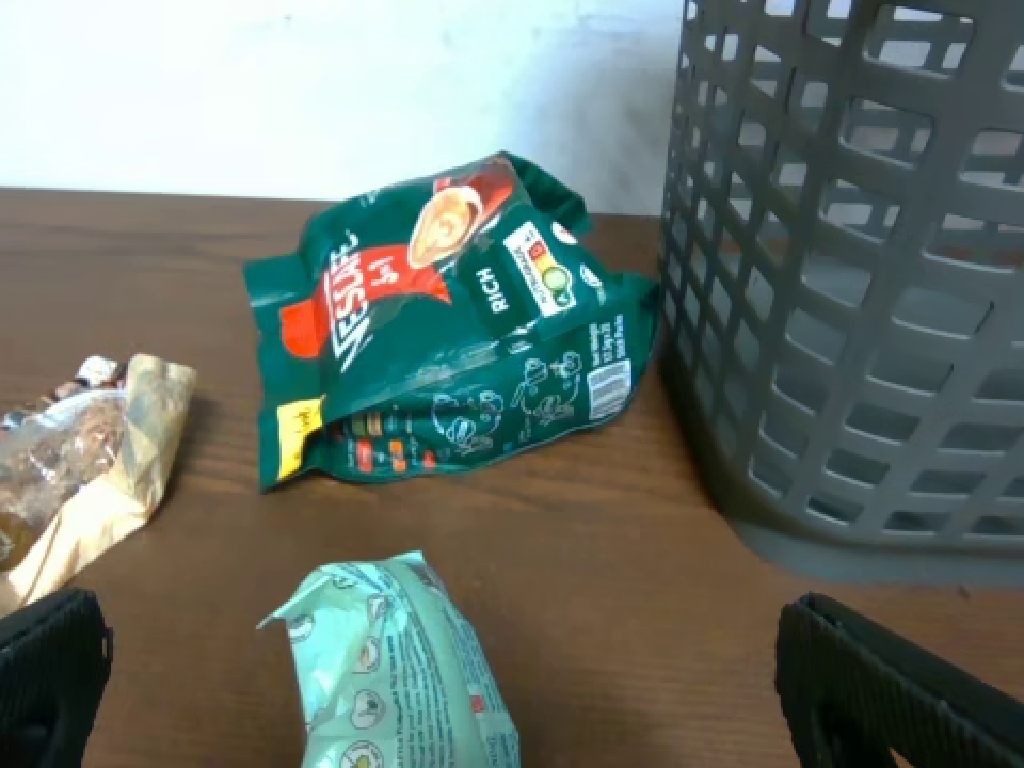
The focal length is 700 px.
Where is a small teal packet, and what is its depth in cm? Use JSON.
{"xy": [404, 707], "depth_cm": 20.1}
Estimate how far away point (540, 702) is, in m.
0.25
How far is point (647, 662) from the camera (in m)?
0.27
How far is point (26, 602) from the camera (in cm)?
27.1
